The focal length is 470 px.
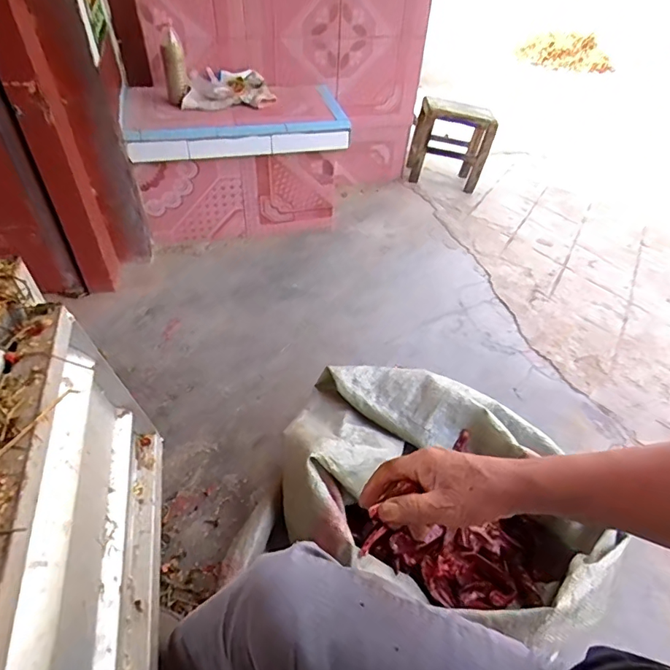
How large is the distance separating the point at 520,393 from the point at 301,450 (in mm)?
747

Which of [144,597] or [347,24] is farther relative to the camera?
[347,24]

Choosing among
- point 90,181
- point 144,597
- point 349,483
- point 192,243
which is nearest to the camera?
point 144,597

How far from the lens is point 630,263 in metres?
1.770

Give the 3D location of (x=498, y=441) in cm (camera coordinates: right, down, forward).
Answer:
(30.2, 19.6, 87.0)

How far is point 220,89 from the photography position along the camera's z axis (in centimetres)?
137.5

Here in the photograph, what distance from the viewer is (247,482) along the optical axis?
1.037 m

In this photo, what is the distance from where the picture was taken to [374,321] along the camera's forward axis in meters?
1.441

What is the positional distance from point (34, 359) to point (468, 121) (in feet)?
5.381

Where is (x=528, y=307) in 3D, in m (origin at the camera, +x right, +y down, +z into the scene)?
(0.617, -0.087, 1.503)

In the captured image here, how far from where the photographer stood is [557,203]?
6.732 feet

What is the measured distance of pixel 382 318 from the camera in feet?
4.749

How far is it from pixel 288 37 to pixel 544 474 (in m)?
1.477

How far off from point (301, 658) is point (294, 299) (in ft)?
3.752

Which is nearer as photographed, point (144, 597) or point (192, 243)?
point (144, 597)

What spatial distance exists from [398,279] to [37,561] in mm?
1310

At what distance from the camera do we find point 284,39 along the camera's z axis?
1.427 m

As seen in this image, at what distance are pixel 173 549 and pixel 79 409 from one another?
1.718 ft

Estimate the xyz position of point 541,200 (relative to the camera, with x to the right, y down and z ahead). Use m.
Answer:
(0.882, -0.574, 2.014)

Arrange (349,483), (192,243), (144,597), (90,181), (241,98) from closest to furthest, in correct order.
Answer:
(144,597)
(349,483)
(90,181)
(241,98)
(192,243)

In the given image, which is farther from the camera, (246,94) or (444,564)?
(246,94)

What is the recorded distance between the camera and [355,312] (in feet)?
4.763

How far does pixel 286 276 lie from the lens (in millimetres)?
1599
